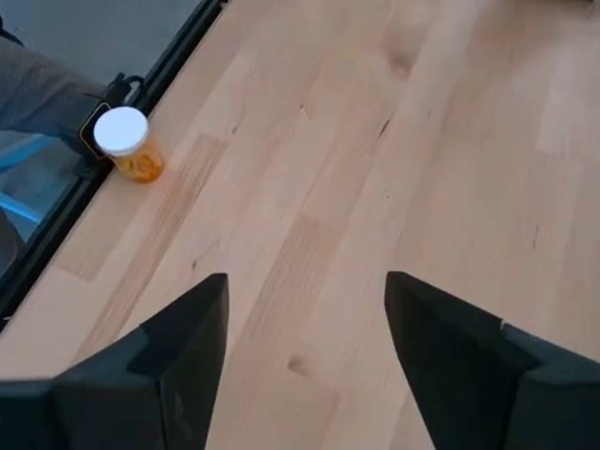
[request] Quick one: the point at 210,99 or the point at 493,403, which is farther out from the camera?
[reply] The point at 210,99.
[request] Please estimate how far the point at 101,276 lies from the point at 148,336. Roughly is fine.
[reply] About 33 cm.
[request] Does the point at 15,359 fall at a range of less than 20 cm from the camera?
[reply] No.
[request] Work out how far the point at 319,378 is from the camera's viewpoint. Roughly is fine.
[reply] About 33 cm.
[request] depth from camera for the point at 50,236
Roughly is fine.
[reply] About 37 cm.
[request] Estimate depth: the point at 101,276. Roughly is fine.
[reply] About 36 cm.
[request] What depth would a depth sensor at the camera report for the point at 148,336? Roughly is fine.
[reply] About 7 cm.
